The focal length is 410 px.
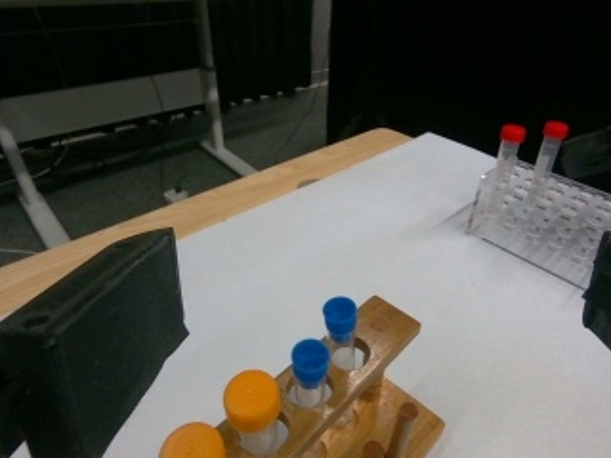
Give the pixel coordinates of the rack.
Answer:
(398, 420)

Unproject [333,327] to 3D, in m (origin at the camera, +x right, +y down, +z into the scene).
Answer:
(0.014, 0.046, 0.195)

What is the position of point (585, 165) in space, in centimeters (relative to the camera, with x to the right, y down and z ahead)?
(26.9, -6.2, 37.4)

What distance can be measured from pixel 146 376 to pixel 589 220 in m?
0.41

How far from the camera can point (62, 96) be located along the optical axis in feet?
4.95

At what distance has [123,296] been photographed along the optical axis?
7.3 cm

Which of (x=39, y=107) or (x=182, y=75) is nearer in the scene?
(x=39, y=107)

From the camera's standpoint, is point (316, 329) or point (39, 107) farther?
point (39, 107)

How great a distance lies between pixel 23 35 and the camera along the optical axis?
1622 millimetres

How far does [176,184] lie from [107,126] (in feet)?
2.02

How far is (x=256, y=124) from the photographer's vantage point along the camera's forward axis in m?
2.27

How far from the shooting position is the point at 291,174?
0.60m

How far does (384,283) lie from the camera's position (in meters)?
0.39

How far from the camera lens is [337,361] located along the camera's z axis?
8.38 inches

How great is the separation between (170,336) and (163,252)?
0.02m

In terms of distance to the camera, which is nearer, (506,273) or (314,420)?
(314,420)

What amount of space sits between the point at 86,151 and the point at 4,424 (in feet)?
6.89

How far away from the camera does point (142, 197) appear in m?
1.66
